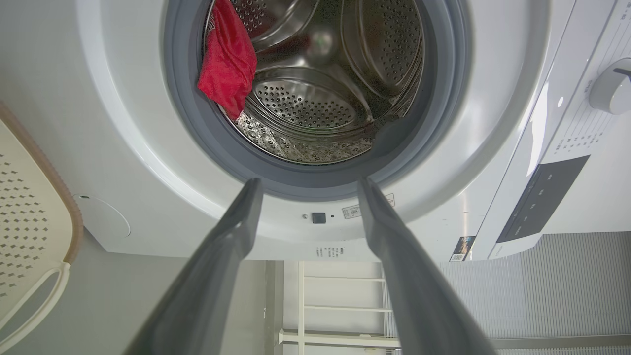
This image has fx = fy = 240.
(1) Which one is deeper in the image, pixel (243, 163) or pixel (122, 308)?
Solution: Pixel (122, 308).
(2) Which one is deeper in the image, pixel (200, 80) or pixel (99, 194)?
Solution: Pixel (99, 194).
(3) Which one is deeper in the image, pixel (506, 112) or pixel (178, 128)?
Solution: Pixel (178, 128).
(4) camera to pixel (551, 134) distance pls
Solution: Around 28.2 cm.
